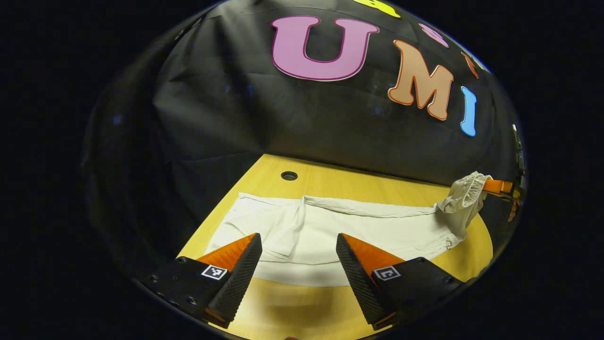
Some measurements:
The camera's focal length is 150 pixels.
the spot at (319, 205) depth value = 36.4 centimetres
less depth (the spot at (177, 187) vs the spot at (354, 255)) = the spot at (354, 255)
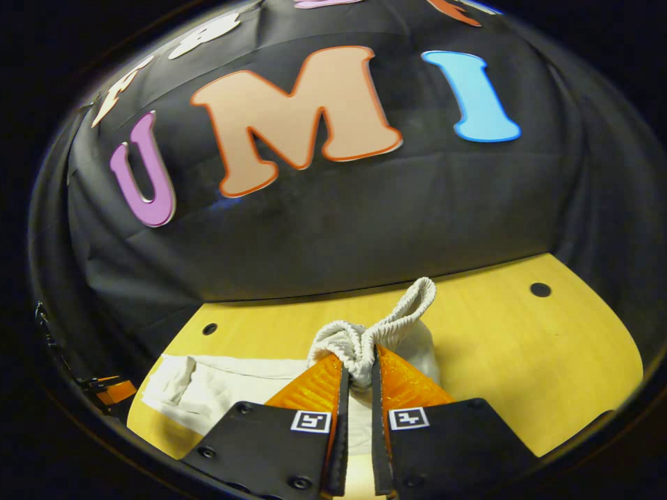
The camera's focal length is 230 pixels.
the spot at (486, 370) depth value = 20.0 centimetres
